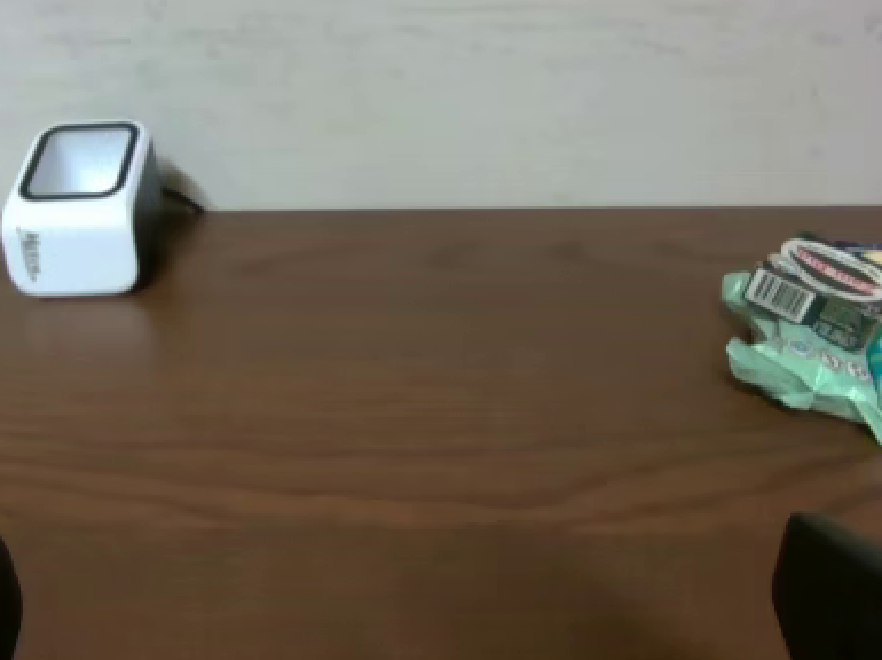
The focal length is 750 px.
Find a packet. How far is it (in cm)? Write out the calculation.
Location: (802, 370)
Edge pixels: (776, 400), (819, 341)
Size in pixels = sqrt((819 - 776)^2 + (400 - 341)^2) = 73 px
Actual size: about 3.8 cm
Distance = focal length * actual size / size in pixels = 750 * 3.8 / 73 = 39.0 cm
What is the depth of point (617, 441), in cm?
36.9
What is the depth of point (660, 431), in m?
0.373
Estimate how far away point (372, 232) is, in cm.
58.1
